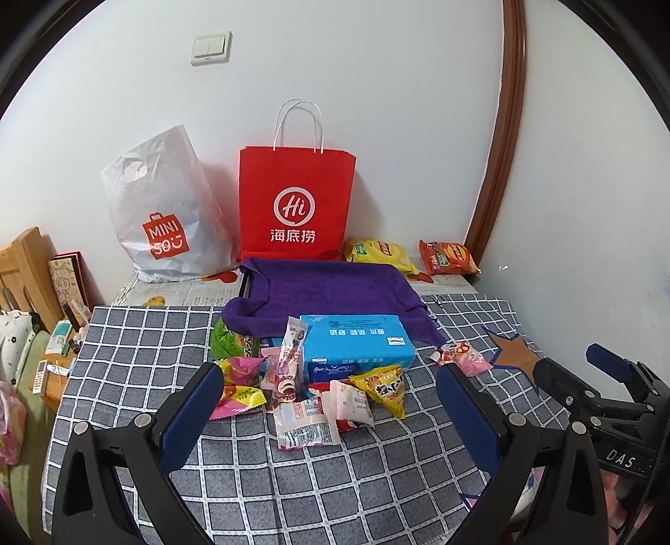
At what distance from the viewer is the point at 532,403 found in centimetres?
31.6

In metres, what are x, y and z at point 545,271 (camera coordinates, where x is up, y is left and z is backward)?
(0.052, -0.562, -0.500)

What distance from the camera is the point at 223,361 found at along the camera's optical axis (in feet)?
0.89

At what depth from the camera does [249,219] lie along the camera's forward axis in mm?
502

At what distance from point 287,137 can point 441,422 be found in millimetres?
616

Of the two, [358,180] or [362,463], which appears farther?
[358,180]

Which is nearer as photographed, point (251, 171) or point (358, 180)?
point (251, 171)

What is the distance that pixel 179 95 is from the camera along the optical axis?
0.37 m

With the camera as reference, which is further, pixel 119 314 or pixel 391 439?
pixel 119 314

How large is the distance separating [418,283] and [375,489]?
49.4cm

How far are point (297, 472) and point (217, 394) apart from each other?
0.20 m

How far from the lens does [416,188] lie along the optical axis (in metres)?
0.64

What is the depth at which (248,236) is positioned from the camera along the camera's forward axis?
524mm

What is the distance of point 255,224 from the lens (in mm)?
512

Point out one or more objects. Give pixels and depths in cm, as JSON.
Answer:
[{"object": "blue pack", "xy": [356, 343], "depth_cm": 33.7}]

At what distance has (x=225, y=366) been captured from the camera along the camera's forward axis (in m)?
0.27

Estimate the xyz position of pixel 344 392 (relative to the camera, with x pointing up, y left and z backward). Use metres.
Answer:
(-0.116, -0.016, -0.280)

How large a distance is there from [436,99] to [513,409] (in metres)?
0.71
